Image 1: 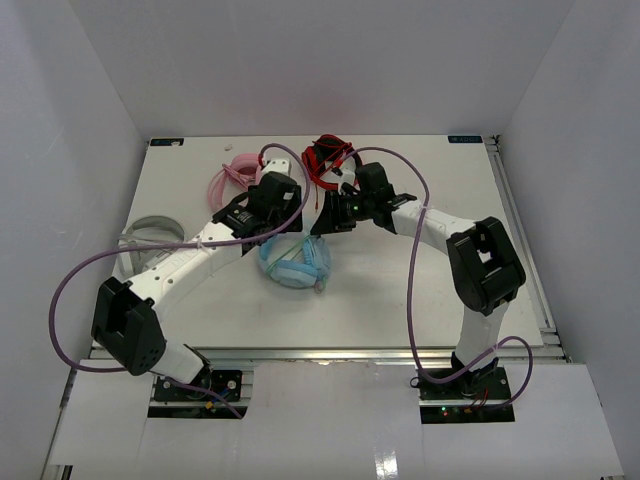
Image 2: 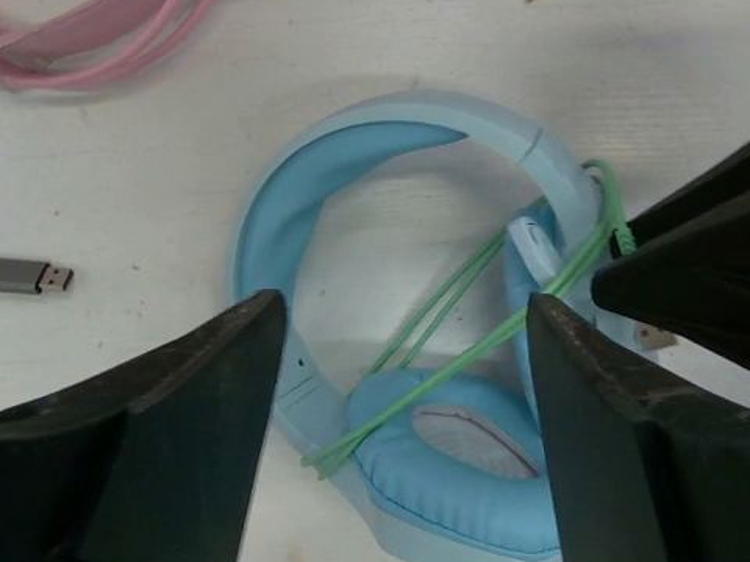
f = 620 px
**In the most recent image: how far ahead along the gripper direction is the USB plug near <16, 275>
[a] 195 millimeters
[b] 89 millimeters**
b

